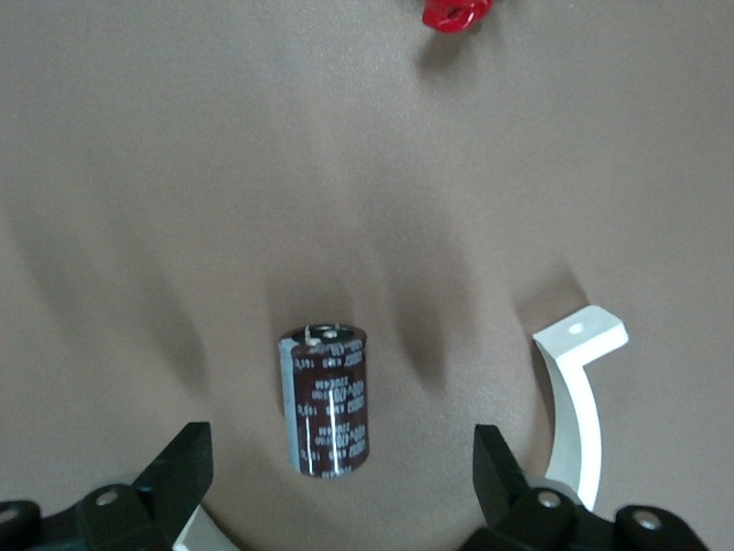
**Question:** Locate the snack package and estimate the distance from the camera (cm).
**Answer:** I can't spot any snack package.

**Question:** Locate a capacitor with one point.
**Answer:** (326, 398)

